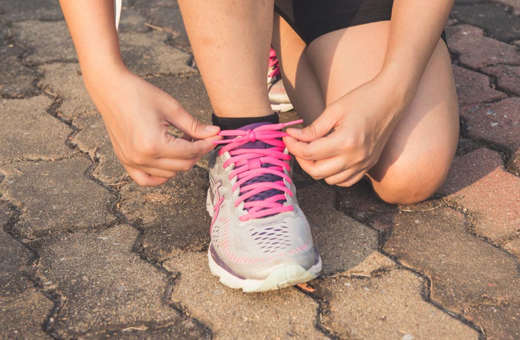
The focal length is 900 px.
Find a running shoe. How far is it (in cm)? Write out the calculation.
Position in the image: (257, 213)
Edges: (244, 126), (270, 289)
Size in pixels = √((270 − 244)² + (289 − 126)²) = 165 px
Physical size ≈ 16.2 cm
Depth = focal length × physical size / size in pixels = 900 × 16.2 / 165 = 88.4 cm
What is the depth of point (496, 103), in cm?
119.4
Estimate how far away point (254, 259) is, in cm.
84.6
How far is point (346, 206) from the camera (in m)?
1.005
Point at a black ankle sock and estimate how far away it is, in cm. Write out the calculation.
Position in the image: (242, 121)
Edges: (212, 123), (279, 118)
Size in pixels = √((279 − 212)² + (123 − 118)²) = 67 px
Physical size ≈ 6.8 cm
Depth = focal length × physical size / size in pixels = 900 × 6.8 / 67 = 91.3 cm
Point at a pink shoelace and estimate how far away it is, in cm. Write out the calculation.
Position in the image: (255, 168)
Edges: (254, 129), (264, 215)
Size in pixels = √((264 − 254)² + (215 − 129)²) = 87 px
Physical size ≈ 8.8 cm
Depth = focal length × physical size / size in pixels = 900 × 8.8 / 87 = 91.0 cm
